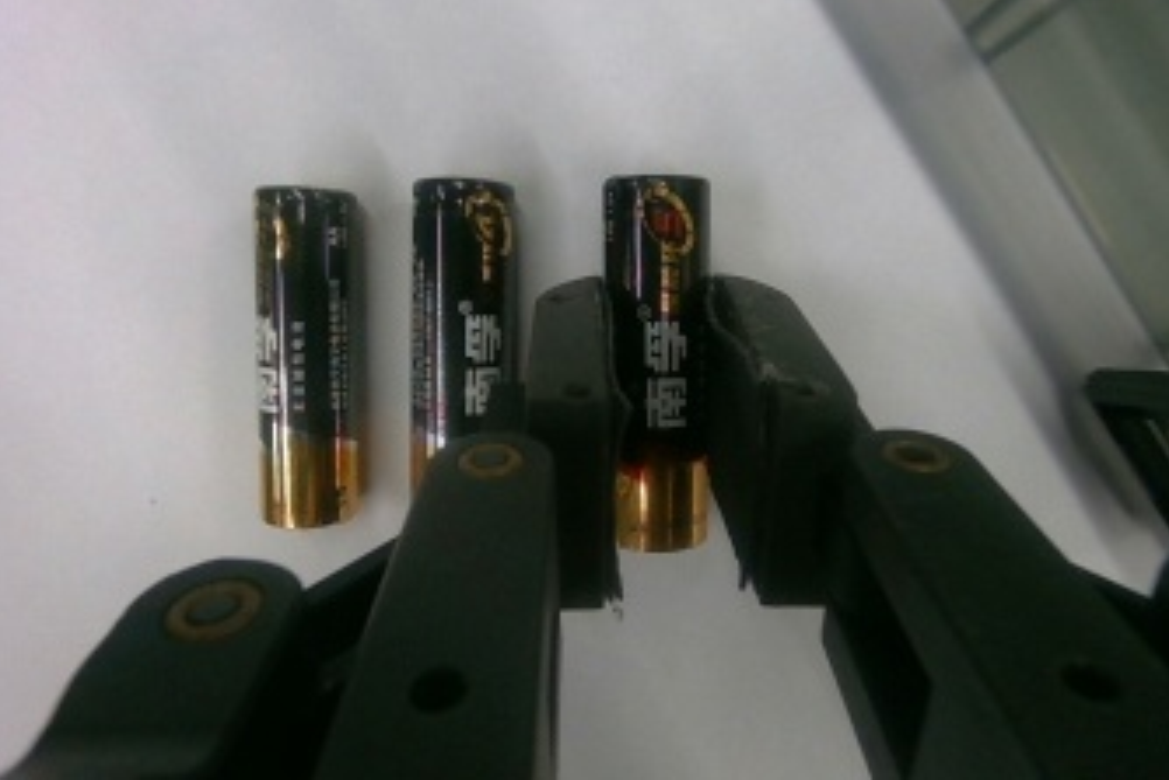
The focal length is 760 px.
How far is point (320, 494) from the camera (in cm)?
11.0
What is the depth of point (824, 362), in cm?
7.9
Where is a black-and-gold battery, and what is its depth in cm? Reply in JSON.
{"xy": [306, 215], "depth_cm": 10.4}
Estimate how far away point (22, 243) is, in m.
0.124
